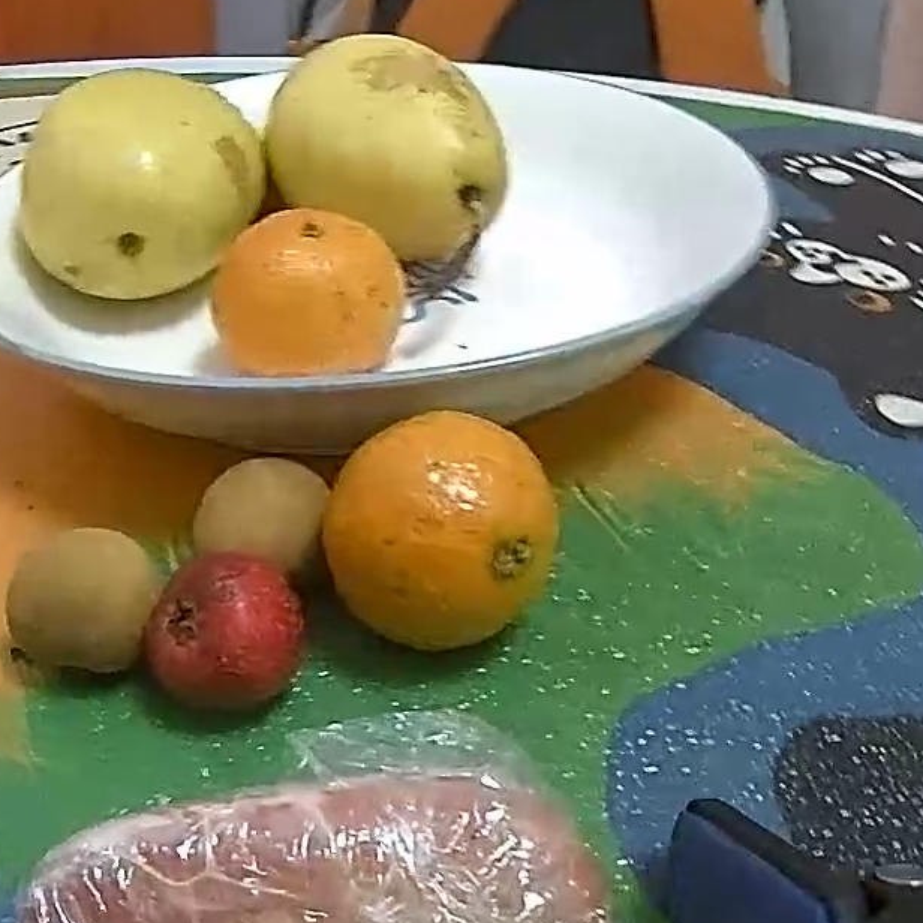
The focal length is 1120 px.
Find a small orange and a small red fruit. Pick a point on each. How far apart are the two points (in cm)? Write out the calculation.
Small orange: pixel (309, 291), depth ≈ 23.2 cm
Small red fruit: pixel (227, 628), depth ≈ 17.4 cm
Difference across the image ≈ 6.7 cm
Depth difference = 23.2 − 17.4 = 5.8 cm
Total distance = √(difference across the image² + depth difference²) = √(6.7² + 5.8²) = 8.9 cm
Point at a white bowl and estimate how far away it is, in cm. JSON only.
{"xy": [621, 228], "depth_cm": 28.2}
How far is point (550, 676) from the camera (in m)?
0.187
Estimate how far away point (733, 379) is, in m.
0.254
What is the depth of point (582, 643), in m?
0.193
